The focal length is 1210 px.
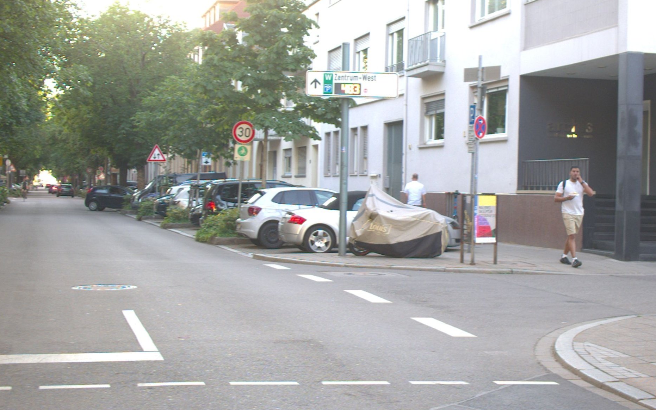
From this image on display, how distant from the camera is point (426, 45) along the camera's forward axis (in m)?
35.1

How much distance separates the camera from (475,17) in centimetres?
3232

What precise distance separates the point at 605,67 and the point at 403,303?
13.3 meters

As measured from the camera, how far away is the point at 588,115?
2881 cm

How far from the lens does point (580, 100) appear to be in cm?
2884

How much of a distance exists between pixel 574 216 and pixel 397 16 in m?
19.0

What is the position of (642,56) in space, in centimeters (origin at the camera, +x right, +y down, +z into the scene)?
(607, -284, 2334)

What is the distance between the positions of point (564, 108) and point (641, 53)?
214 inches

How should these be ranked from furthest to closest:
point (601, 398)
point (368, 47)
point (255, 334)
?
1. point (368, 47)
2. point (255, 334)
3. point (601, 398)

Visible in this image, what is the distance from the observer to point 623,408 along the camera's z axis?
28.5 feet

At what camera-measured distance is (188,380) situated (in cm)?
912

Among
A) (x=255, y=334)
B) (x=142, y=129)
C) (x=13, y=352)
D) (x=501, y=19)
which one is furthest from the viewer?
(x=142, y=129)

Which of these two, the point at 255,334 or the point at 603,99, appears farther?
the point at 603,99

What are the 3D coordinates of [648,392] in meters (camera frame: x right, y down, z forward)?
(2.42, 1.40, 9.12)

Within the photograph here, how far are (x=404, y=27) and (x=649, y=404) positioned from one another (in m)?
31.6

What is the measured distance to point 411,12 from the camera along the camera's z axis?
3845 centimetres

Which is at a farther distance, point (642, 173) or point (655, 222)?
point (655, 222)

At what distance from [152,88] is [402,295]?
158 feet

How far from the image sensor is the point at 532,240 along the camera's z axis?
93.0 feet

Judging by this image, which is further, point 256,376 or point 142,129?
point 142,129

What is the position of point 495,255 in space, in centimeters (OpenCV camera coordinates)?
(339, 102, 2452)

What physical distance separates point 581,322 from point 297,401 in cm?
577

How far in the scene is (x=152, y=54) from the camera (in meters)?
64.7
